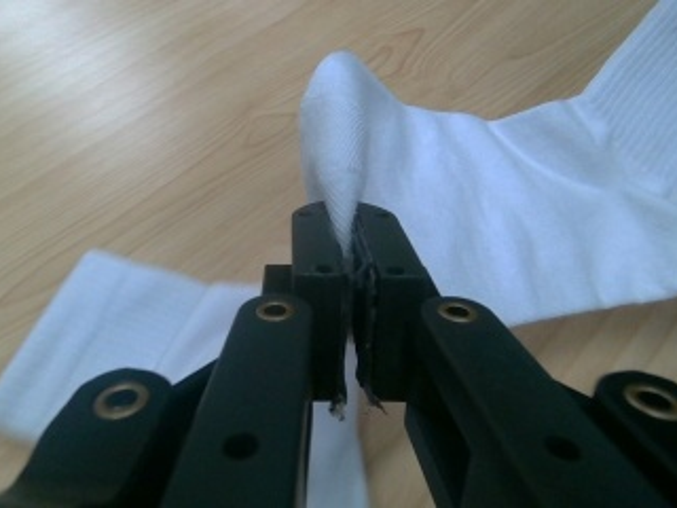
farther from lens, the spot at x=43, y=426 or the spot at x=166, y=271 ... The spot at x=166, y=271
the spot at x=238, y=267 → the spot at x=72, y=348 length ... 7 centimeters
distance between the spot at x=166, y=271 and the spot at x=398, y=195 ... 10 centimeters
the spot at x=161, y=301 vs the spot at x=466, y=358 farther ... The spot at x=161, y=301
the spot at x=72, y=348 depth from viewpoint ... 16 centimeters
